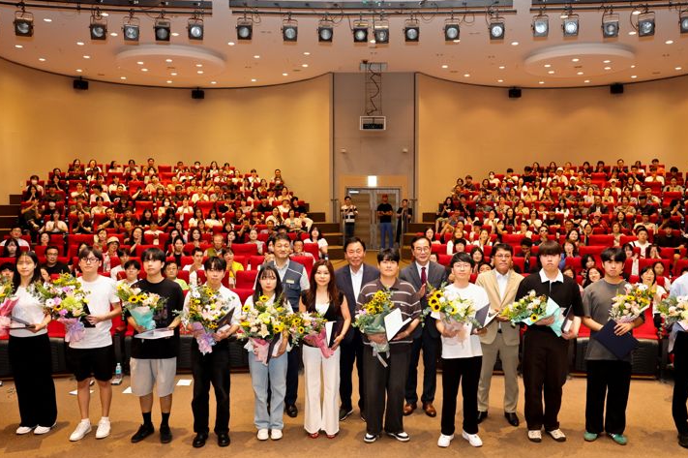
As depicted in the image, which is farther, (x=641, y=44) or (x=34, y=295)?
(x=641, y=44)

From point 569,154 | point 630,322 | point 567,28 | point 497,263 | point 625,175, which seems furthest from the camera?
point 569,154

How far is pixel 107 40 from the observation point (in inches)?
532

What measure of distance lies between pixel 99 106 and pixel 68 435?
52.2ft

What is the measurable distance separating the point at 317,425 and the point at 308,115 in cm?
1438

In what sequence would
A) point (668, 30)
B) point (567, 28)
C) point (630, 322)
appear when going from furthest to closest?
point (668, 30) → point (567, 28) → point (630, 322)

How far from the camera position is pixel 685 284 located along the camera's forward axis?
4.25 meters

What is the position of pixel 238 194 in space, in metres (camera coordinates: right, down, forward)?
(-2.87, -0.95, 15.18)

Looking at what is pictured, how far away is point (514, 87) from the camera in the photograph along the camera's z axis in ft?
60.3

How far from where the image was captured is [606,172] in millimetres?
16995

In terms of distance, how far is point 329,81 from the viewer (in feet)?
55.7

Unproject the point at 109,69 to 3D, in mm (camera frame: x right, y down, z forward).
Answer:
(-6824, -4654, 16429)

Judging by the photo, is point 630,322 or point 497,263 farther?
point 497,263

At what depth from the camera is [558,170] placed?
1657 centimetres

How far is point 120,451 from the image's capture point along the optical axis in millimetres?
4135

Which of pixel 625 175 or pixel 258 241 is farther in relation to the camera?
pixel 625 175

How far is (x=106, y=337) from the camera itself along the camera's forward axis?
14.5 feet

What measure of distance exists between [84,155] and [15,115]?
2411 mm

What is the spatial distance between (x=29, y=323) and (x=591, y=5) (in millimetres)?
10875

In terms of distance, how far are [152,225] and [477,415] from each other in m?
8.72

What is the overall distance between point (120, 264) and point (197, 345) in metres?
4.92

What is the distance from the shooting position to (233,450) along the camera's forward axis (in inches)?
163

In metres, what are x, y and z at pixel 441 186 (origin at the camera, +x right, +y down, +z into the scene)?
(3.16, -1.37, 17.76)
